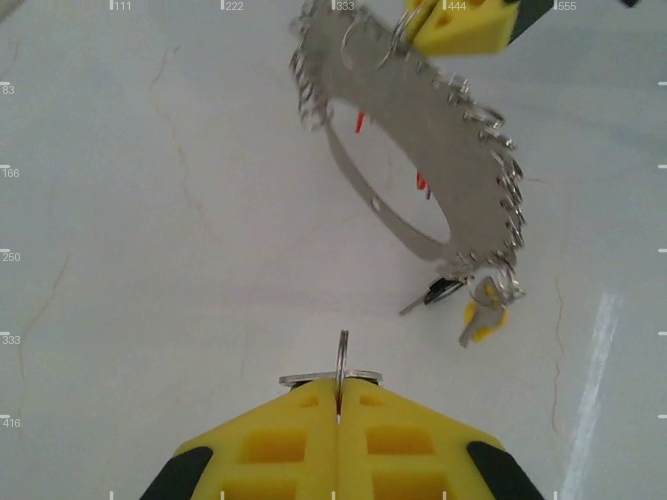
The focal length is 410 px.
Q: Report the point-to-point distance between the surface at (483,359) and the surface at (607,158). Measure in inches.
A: 7.3 inches
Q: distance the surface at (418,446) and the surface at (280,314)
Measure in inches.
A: 8.5 inches
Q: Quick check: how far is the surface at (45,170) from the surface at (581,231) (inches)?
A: 17.2 inches
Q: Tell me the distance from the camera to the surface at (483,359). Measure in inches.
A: 10.0 inches
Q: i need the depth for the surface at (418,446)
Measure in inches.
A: 2.8 inches
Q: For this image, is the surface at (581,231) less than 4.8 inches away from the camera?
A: no
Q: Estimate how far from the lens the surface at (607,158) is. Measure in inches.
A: 12.0 inches
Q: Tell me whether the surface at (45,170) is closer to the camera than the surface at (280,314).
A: no
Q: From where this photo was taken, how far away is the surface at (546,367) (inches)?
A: 9.8 inches
